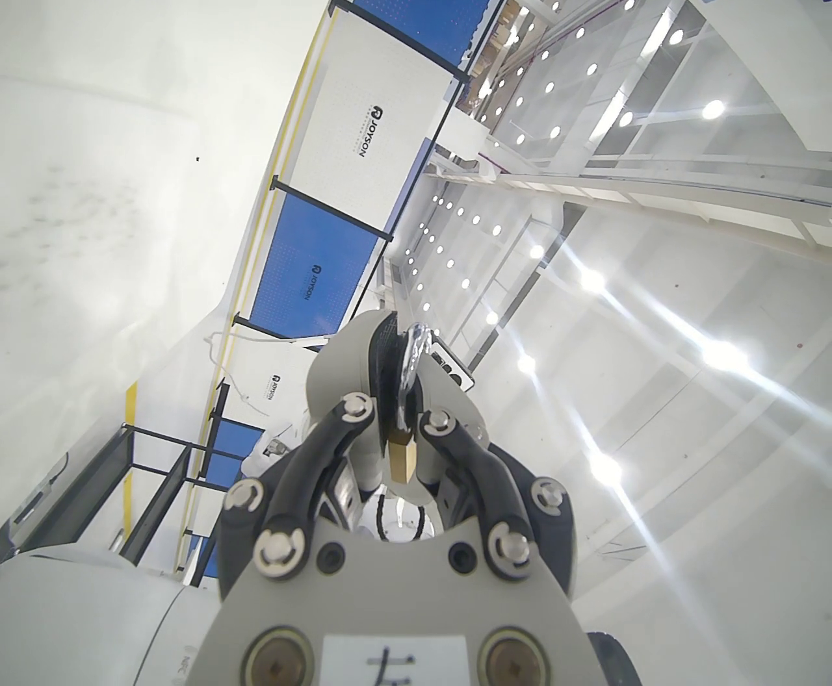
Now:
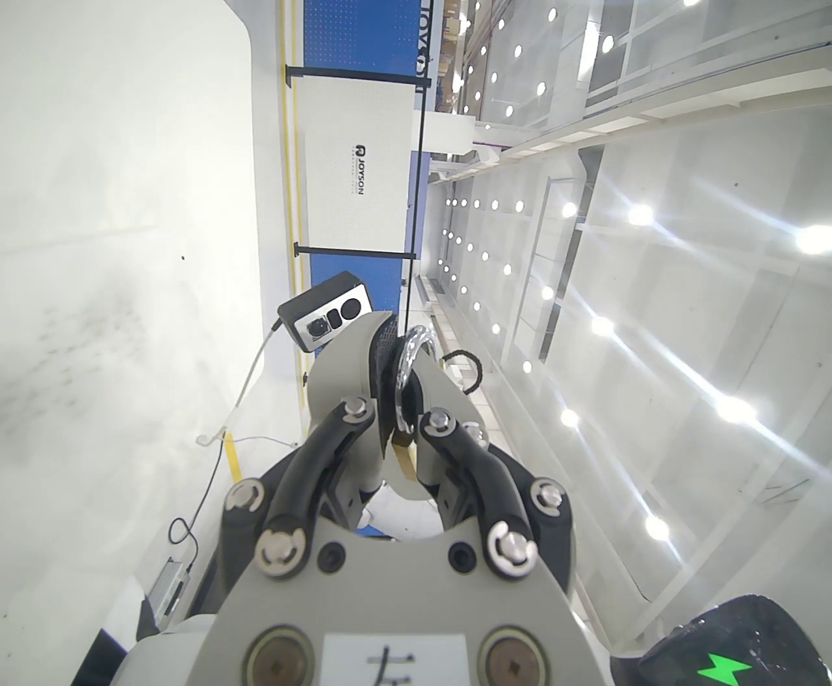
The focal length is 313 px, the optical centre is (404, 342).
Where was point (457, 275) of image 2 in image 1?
[418, 270]
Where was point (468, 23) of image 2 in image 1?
[516, 39]
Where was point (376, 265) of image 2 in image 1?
[350, 232]
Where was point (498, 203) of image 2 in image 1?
[479, 219]
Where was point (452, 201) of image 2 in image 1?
[439, 199]
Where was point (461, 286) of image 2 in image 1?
[418, 282]
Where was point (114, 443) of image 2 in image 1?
[63, 343]
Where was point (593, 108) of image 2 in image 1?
[591, 171]
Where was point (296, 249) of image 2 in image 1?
[274, 183]
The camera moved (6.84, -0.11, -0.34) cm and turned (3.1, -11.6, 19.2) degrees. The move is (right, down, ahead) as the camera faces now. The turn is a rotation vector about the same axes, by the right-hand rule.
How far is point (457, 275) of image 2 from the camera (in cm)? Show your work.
Match in image 1: (418, 270)
Lens distortion: small
With the camera's turn undone = (418, 270) rotated by (-3.1, 11.6, -19.2) degrees = (459, 275)
Parallax in x = 459 − 457 = 2 px, too small to triangulate
Depth by eye ≈ 827.1 cm
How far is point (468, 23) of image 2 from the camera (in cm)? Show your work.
Match in image 1: (516, 39)
Lens distortion: too large to triangulate
Depth by eye ≈ 602.6 cm
